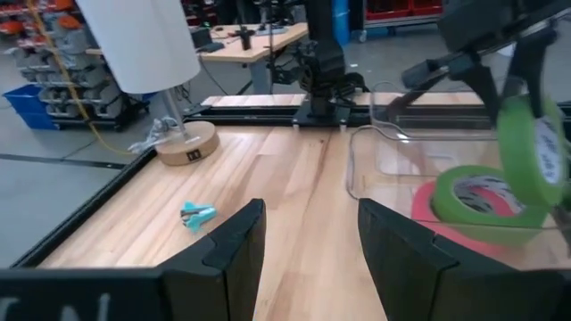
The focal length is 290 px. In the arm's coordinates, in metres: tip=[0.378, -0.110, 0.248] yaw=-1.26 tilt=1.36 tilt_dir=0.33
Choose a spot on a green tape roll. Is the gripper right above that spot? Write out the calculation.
Green tape roll: pixel (530, 136)
Where the gripper would land: below the image
Offset right in the image ≈ 0.219 m
Offset up in the image ≈ 0.168 m
Image right, in the arm's axes = (cos(yaw), sin(yaw)) = (cos(-1.26), sin(-1.26)) = (0.306, -0.952)
Image up, in the arm's axes = (-sin(yaw), cos(yaw)) = (0.952, 0.306)
Move = offset right × image right + offset up × image up = 0.219 × (0.306, -0.952) + 0.168 × (0.952, 0.306) = (0.227, -0.157) m
Target = tip + move = (0.378, -0.110) + (0.227, -0.157) = (0.605, -0.267) m
Distance to move = √(0.227² + (-0.157)²) = 0.276 m
Lined up (within 0.02 m)? 0.276 ≥ 0.02, so no
